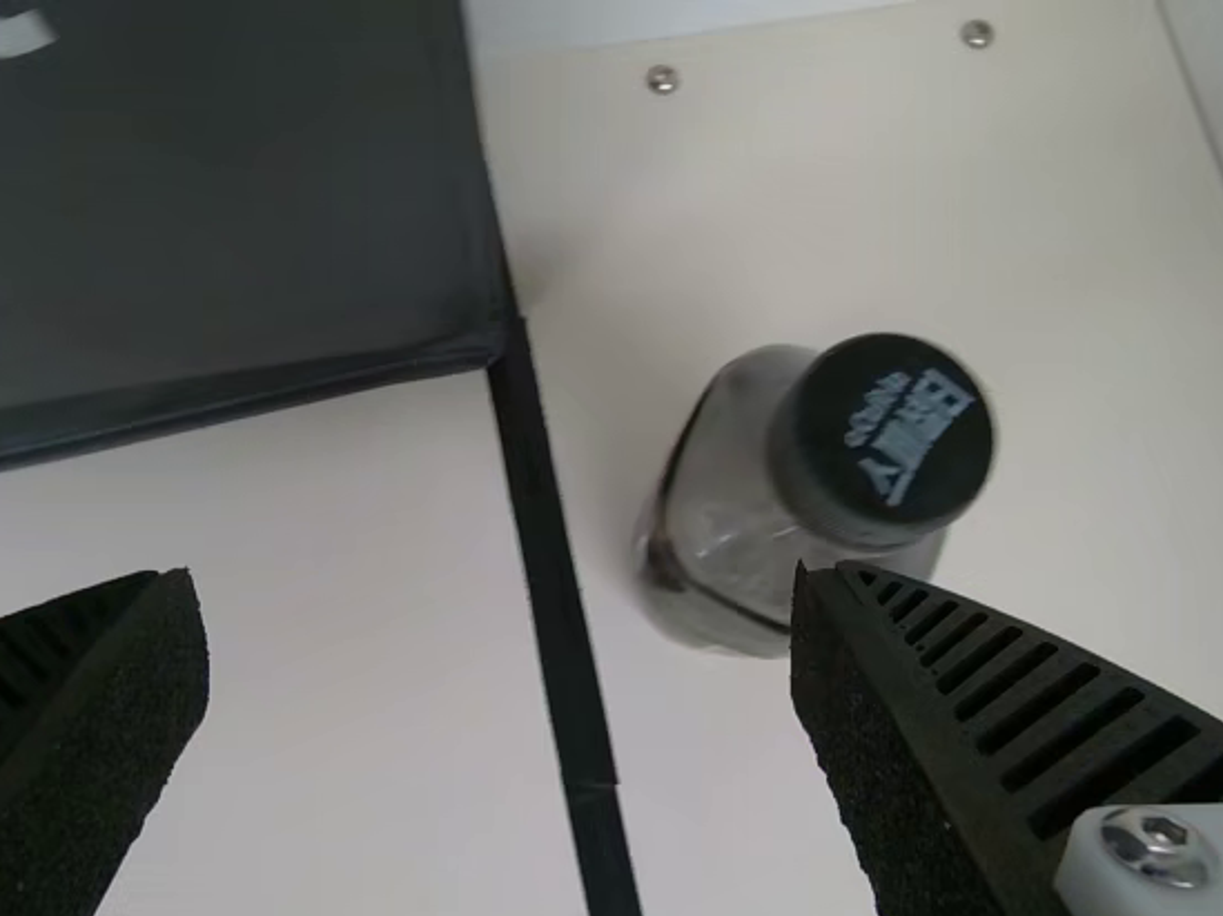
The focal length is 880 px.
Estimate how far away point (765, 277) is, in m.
0.348
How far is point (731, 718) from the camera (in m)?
0.313
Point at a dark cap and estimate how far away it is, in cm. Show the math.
Location: (883, 435)
Edge pixels: (780, 490), (979, 391)
Apparent size = sqrt((979 - 780)^2 + (490 - 391)^2) = 222 px
Real size ≈ 4.1 cm
Depth = focal length * real size / apparent size = 880 * 4.1 / 222 = 16.3 cm
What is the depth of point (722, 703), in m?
0.314
